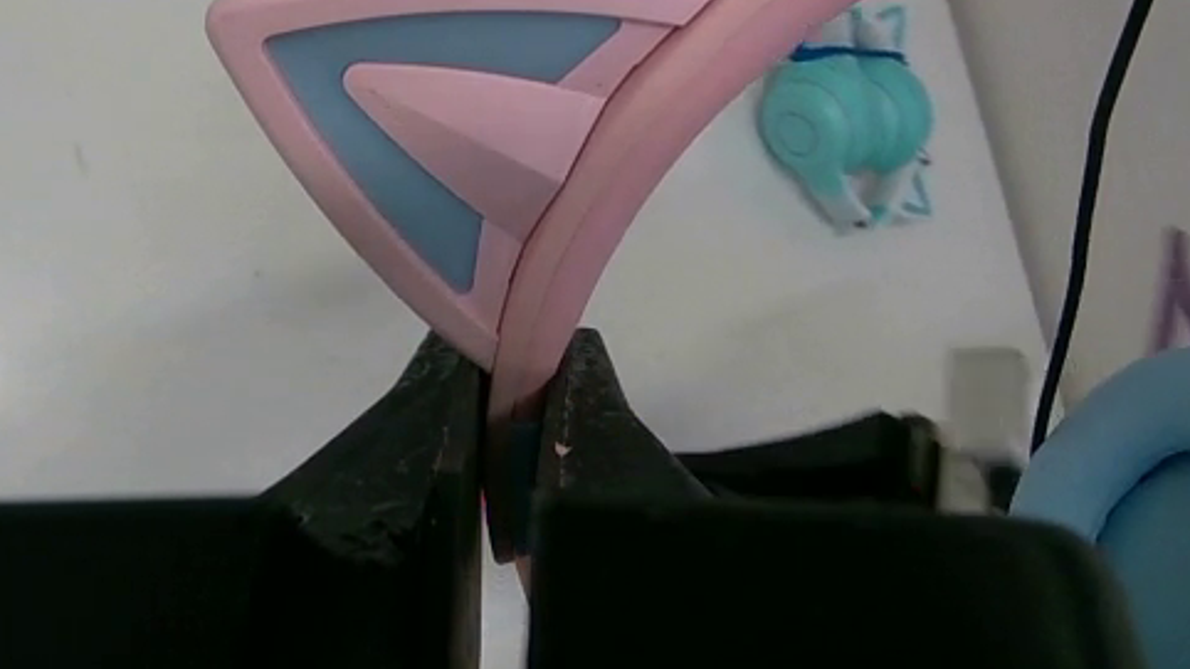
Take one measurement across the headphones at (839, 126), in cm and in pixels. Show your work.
Actual size ≈ 12.4 cm
Endpoints: (768, 149), (930, 98)
Size in the image = sqrt((930 - 768)^2 + (149 - 98)^2) = 170 px
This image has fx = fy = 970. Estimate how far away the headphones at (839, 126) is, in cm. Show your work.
Distance from the camera = focal length * actual size / size in the image = 970 * 12.4 / 170 = 70.8 cm
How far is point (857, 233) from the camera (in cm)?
75.2
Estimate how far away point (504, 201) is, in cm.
11.2
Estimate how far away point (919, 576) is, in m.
0.033
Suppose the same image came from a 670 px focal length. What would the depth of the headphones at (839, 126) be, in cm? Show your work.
Distance from the camera = focal length * actual size / size in the image = 670 * 12.4 / 170 = 48.9 cm
